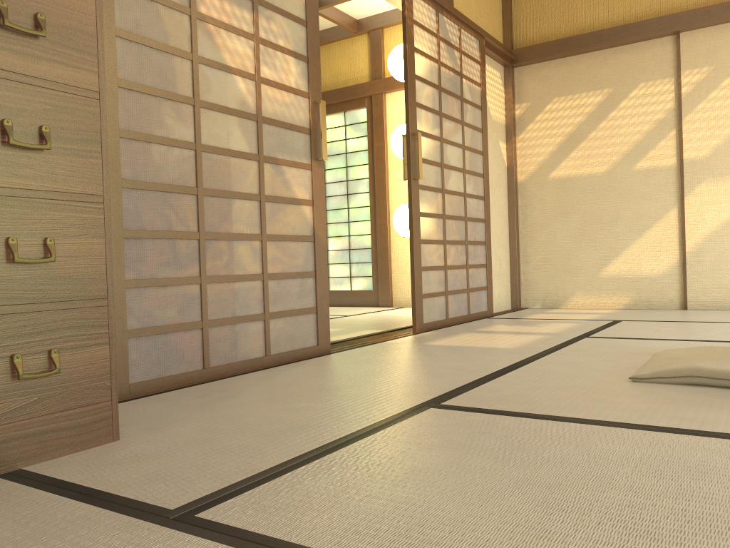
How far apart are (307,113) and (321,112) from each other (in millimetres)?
72

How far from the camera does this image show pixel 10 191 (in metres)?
1.46

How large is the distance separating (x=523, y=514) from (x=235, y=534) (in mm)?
496

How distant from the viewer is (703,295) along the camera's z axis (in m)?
5.04

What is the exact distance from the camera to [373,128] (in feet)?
21.7

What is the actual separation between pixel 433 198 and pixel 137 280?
2.46 meters

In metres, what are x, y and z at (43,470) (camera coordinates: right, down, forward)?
(-0.73, 0.45, 1.45)

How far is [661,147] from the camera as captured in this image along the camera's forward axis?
205 inches

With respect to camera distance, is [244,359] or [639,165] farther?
[639,165]

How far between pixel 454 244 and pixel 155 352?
2692 mm

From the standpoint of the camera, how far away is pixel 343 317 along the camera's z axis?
548 centimetres

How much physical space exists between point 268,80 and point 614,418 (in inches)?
82.7

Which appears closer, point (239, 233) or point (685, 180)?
point (239, 233)

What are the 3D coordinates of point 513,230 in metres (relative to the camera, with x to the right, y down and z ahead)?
(1.36, -0.40, 5.80)

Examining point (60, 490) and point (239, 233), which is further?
point (239, 233)

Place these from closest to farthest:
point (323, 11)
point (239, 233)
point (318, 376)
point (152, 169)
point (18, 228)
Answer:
point (18, 228), point (152, 169), point (318, 376), point (239, 233), point (323, 11)

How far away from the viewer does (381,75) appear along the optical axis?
6546 mm

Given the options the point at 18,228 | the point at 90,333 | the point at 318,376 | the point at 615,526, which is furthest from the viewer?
the point at 318,376

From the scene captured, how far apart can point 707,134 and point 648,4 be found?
119 cm

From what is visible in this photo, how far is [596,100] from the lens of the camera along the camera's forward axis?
5468 mm

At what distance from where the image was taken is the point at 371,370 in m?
2.66

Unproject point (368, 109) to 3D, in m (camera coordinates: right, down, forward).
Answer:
(0.03, -1.74, 6.70)

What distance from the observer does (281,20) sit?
3.03 metres
